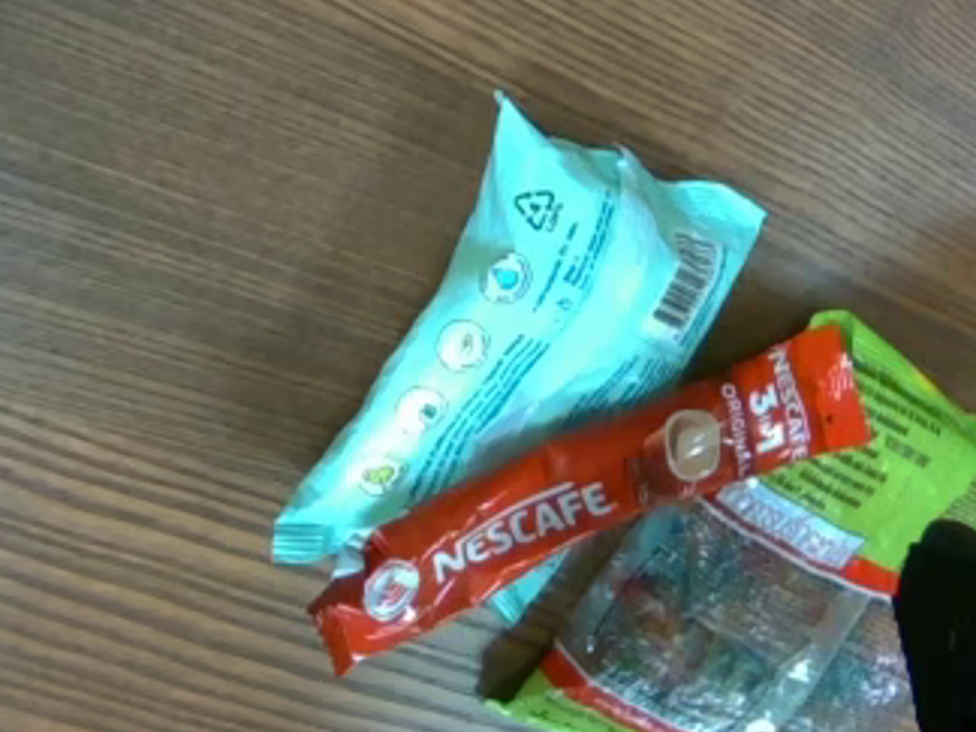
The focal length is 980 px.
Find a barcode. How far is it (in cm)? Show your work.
Pixel: (697, 248)
Edge pixels: (673, 332), (700, 240)
Apparent span = √((700 - 673)² + (332 - 240)²) = 96 px
Actual span ≈ 2.4 cm
Depth = focal length · actual span / apparent span = 980 · 2.4 / 96 = 24.5 cm
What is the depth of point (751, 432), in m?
0.25
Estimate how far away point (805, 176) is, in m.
0.27
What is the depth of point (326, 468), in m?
0.23
